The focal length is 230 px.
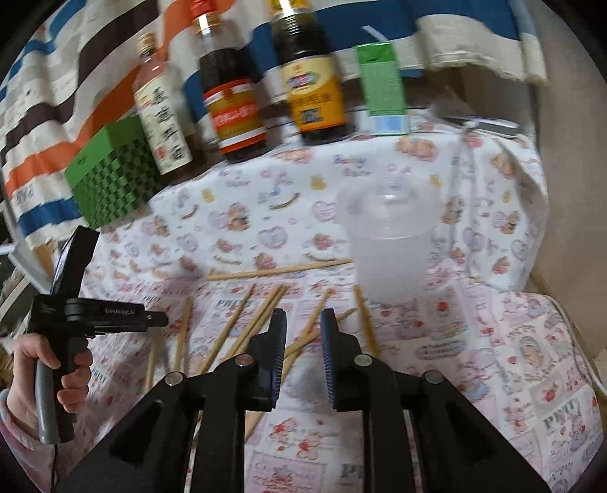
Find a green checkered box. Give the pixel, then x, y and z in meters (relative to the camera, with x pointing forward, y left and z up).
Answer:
[114, 171], at (0.221, 0.256, 0.114)

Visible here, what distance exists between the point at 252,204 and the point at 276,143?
0.357ft

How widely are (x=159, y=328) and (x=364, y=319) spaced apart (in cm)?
26.1

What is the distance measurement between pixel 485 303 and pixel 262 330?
0.753 feet

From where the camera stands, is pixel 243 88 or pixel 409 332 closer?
pixel 409 332

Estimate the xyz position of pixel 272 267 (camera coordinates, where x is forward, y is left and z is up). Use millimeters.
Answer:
(317, 43, -17)

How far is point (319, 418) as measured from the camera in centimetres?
14.2

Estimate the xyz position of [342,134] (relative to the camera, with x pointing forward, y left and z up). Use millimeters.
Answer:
(227, -42, 132)

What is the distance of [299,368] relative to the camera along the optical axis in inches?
7.30

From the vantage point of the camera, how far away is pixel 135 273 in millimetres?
366

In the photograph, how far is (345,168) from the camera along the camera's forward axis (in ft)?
0.74

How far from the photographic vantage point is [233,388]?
6.3cm

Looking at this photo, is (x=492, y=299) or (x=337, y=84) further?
(x=337, y=84)

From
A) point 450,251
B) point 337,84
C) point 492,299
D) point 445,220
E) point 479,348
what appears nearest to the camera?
point 479,348

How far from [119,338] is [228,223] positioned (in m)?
0.25

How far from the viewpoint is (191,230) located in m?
0.29

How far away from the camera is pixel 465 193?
21.6 cm

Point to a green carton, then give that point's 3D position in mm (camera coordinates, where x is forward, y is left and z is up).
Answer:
(382, 80), at (175, -79, 176)

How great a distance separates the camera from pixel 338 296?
249 millimetres
